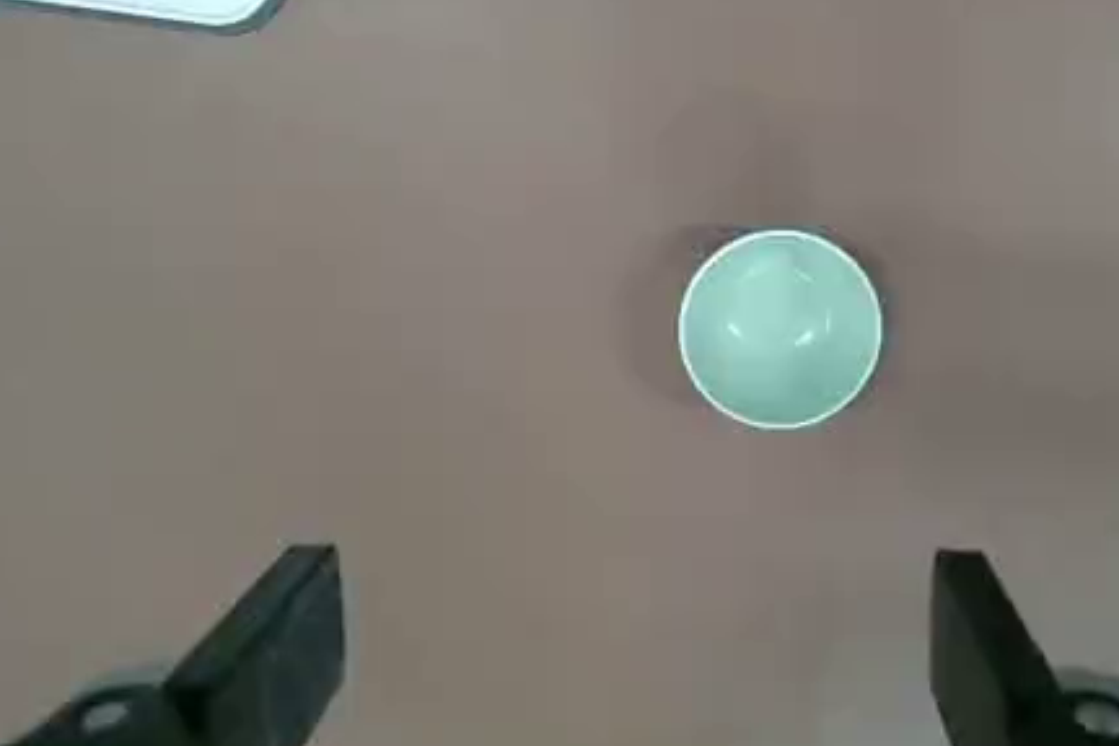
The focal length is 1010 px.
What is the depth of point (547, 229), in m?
0.643
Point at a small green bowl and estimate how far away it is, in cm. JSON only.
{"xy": [780, 309], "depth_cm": 63.7}
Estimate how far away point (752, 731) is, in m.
0.682
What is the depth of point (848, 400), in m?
0.607
